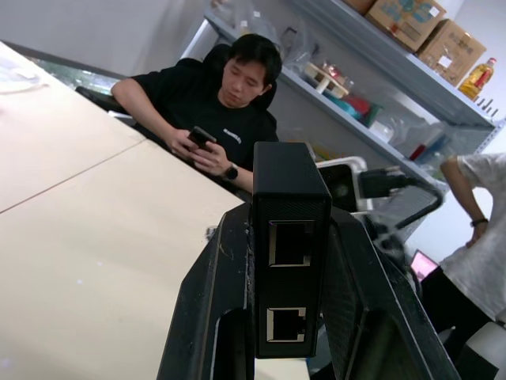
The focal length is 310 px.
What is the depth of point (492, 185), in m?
1.219
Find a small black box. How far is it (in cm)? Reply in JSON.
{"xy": [292, 201], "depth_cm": 8.0}
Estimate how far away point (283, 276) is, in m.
0.086
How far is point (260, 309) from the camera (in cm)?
9.0
